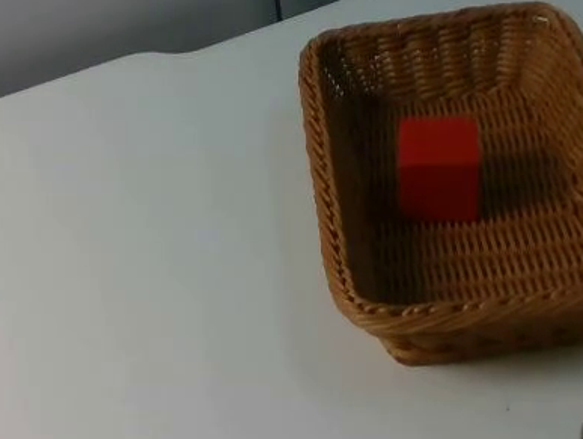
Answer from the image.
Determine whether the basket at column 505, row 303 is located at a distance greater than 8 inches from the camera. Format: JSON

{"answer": true}

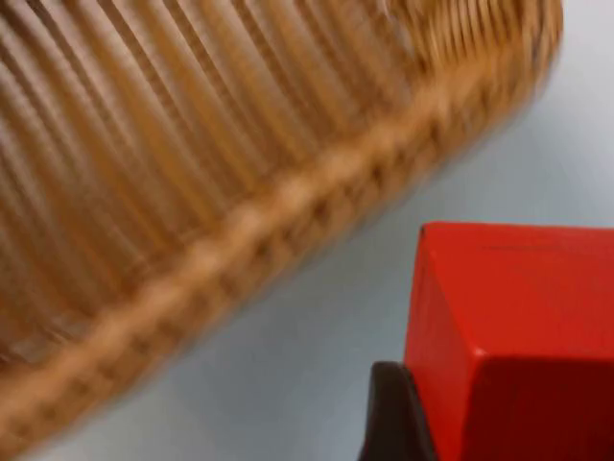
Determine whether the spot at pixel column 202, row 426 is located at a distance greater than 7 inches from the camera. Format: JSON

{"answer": true}

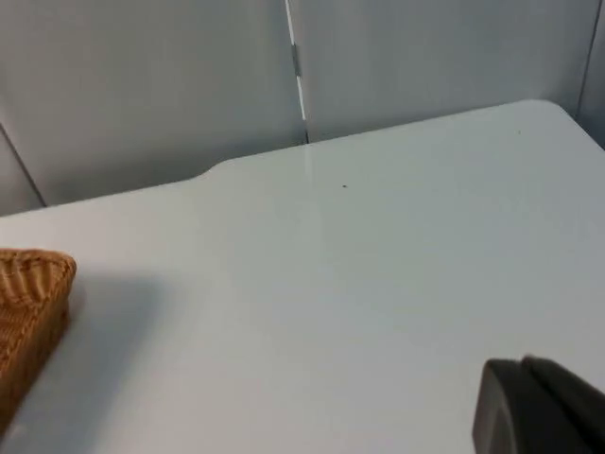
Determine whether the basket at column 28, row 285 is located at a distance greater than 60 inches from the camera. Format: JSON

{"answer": false}

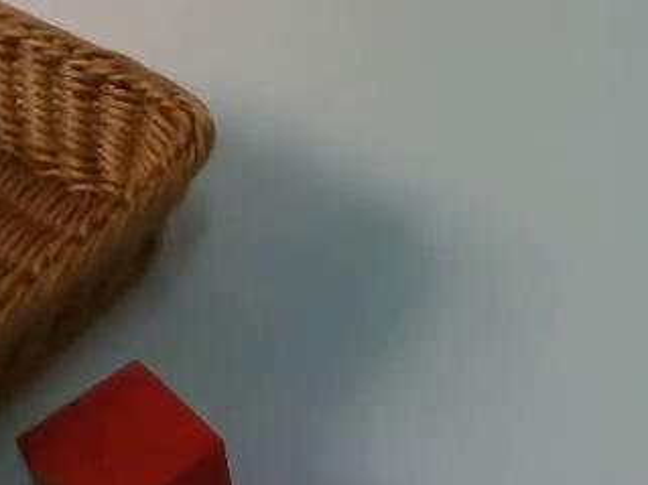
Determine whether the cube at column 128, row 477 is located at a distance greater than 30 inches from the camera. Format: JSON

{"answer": false}

